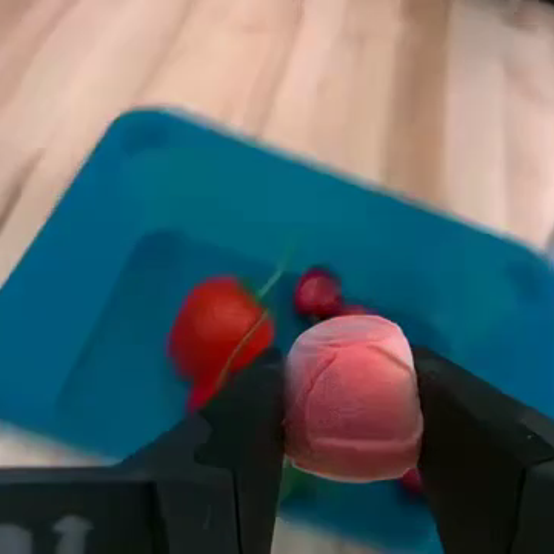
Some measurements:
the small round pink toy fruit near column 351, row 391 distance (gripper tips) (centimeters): 2.2
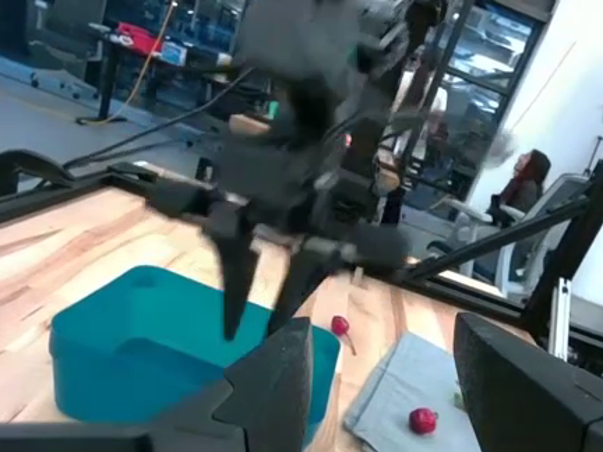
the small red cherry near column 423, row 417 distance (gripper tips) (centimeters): 33.0
